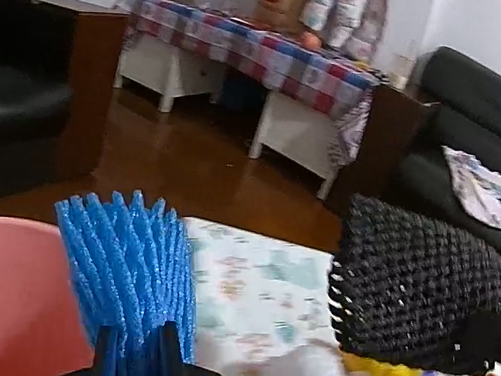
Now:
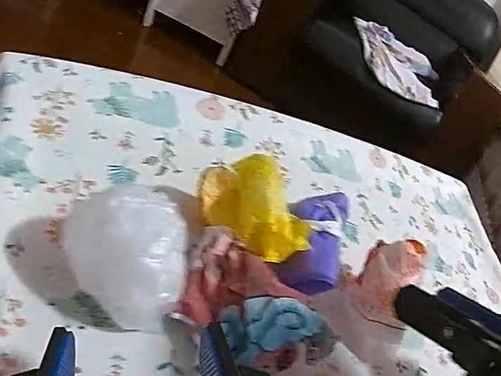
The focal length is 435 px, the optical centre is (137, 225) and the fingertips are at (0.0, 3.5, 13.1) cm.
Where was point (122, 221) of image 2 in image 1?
[310, 371]
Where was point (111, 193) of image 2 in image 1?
[300, 351]
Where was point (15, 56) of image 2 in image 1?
[196, 222]
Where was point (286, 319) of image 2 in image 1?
out of view
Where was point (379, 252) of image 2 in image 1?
out of view
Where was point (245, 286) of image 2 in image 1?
out of view
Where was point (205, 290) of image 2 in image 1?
out of view
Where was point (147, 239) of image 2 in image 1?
out of view
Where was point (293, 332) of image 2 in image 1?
out of view
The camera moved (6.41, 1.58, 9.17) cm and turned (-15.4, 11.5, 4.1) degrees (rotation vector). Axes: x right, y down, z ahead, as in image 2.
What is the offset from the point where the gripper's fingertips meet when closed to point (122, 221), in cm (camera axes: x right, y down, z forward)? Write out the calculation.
Match in image 1: (310, 371)
Lens distortion: too large to triangulate
Depth: about 17.6 cm
Right of the camera = (x - centre x) * depth / focal length = (122 - 137) * 17.6 / 435 = -0.6 cm
Down from the camera = (y - centre y) * depth / focal length = (221 - 225) * 17.6 / 435 = -0.2 cm
Offset = (right, down, depth) - fingertips = (-0.6, -0.2, 17.6) - (0.0, 3.5, 13.1) = (-0.6, -3.7, 4.5) cm
Would the fingertips close on that exact spot? no
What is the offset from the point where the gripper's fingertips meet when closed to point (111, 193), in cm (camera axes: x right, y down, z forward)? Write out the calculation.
Match in image 1: (300, 351)
Lens distortion: too large to triangulate
Depth: about 18.5 cm
Right of the camera = (x - centre x) * depth / focal length = (111 - 137) * 18.5 / 435 = -1.1 cm
Down from the camera = (y - centre y) * depth / focal length = (193 - 225) * 18.5 / 435 = -1.4 cm
Offset = (right, down, depth) - fingertips = (-1.1, -1.4, 18.5) - (0.0, 3.5, 13.1) = (-1.1, -4.9, 5.4) cm
Would the fingertips close on that exact spot? no
